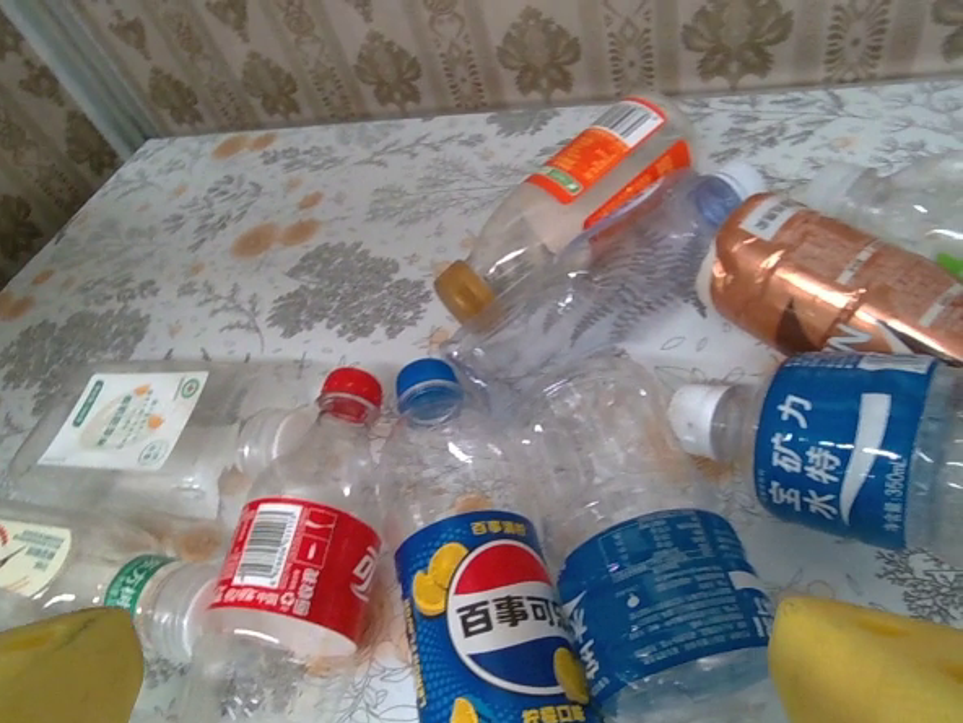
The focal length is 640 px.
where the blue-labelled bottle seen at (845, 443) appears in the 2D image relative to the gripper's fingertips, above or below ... above
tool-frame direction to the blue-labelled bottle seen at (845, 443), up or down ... down
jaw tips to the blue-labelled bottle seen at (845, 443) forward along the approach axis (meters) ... 0.106
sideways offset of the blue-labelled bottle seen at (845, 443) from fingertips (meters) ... 0.128 to the right
